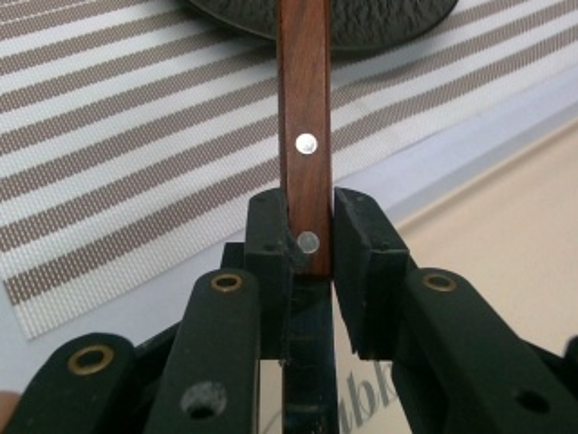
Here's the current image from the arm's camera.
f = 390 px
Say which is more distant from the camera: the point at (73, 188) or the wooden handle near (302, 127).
the point at (73, 188)
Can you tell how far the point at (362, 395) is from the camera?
15.2cm
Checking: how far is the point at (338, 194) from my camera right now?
10.2cm
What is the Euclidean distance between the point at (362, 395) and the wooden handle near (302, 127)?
10.7cm
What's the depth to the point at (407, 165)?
20.6cm
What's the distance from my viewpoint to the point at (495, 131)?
22.9cm
